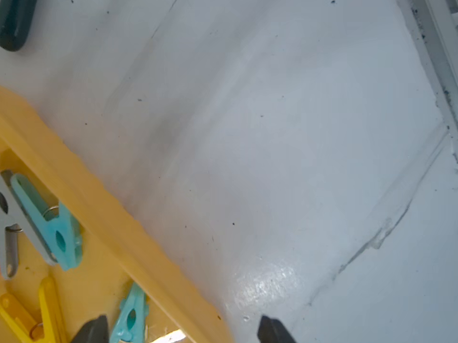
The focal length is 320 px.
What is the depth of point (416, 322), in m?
0.194
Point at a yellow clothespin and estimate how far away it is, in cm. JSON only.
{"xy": [44, 338], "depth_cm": 18.1}
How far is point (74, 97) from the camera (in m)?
0.176
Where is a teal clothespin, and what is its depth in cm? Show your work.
Position in the image: (59, 229)
Edge pixels: (28, 178), (79, 263)
Size in the image = √((79 - 28)² + (263 - 178)²) = 99 px
Actual size ≈ 5.2 cm
Depth = focal length × actual size / size in the image = 320 × 5.2 / 99 = 16.8 cm
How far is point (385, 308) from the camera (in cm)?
19.2
